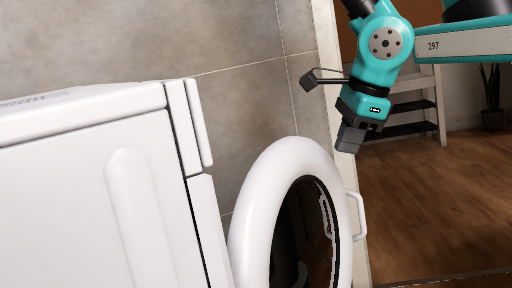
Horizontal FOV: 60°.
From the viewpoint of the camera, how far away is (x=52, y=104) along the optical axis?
426 mm

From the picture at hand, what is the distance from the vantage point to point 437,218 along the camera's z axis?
6.200 ft

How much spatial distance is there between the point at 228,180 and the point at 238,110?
7.92 inches

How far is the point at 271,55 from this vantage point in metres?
1.289

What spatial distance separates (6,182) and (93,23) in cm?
72.3

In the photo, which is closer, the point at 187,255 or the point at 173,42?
the point at 187,255

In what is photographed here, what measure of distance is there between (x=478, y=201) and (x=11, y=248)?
1988mm

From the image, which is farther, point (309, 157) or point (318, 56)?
point (318, 56)

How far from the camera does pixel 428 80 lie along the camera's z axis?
276.9cm

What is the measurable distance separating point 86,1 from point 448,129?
9.117 ft

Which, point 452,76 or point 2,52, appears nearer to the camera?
point 2,52

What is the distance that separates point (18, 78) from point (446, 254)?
1.469 m

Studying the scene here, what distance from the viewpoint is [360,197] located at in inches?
37.53

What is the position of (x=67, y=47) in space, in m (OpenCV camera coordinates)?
(-0.434, -0.222, 1.020)

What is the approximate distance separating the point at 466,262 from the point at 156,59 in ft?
4.034

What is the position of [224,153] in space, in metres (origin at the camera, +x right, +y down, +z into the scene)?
(-0.089, 0.027, 1.247)

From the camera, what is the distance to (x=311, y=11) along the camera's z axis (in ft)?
4.200

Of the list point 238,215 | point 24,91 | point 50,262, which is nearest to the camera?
point 50,262

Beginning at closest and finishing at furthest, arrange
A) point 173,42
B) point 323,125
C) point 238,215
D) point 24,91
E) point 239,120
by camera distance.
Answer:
point 238,215, point 24,91, point 173,42, point 239,120, point 323,125

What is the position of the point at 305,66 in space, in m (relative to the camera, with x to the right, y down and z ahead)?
(0.147, -0.230, 1.316)

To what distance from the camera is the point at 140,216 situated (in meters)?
0.474

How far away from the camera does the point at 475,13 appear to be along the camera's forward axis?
2.872 feet

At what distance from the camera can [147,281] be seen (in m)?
0.486
